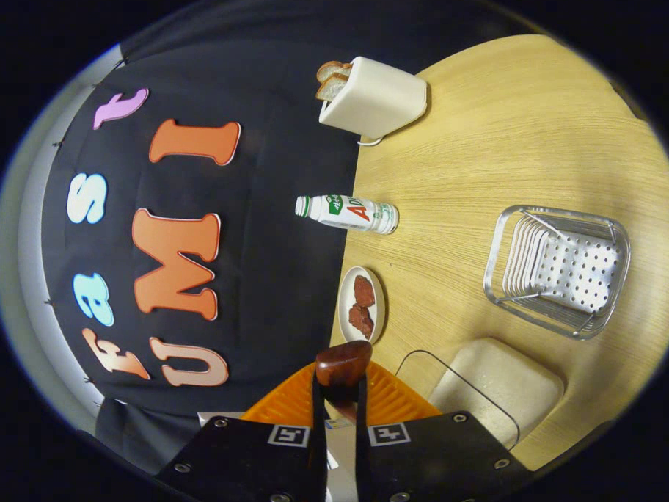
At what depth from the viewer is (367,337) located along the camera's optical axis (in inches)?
19.25

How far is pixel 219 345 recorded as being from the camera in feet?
2.350

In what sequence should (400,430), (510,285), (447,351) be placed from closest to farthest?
(400,430) → (510,285) → (447,351)

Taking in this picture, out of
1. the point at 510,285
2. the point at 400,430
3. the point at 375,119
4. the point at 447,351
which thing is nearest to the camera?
the point at 400,430

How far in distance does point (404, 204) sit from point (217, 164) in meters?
0.548

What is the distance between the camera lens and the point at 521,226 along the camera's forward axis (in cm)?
19.7

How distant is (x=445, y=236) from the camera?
12.64 inches

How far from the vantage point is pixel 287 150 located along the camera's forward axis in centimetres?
65.2

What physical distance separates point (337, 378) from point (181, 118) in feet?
2.816

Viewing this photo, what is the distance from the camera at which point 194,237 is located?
62.2cm

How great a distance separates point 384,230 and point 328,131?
0.471m

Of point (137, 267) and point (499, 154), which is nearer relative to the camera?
point (499, 154)

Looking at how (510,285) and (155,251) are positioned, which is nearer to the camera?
(510,285)

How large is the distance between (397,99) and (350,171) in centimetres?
41.0

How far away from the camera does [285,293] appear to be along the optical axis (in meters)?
0.753

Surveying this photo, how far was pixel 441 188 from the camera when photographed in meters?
0.331

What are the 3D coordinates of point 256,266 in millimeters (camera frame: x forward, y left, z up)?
(703, 244, -52)

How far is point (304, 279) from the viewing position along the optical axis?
0.763 meters

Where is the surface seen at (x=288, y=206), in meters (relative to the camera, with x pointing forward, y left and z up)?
(0.693, 0.139, 0.154)

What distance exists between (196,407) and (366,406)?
3.908 ft

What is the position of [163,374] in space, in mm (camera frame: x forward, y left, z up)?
(662, 728, -583)

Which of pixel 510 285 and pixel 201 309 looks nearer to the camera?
pixel 510 285

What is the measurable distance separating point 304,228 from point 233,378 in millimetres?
740
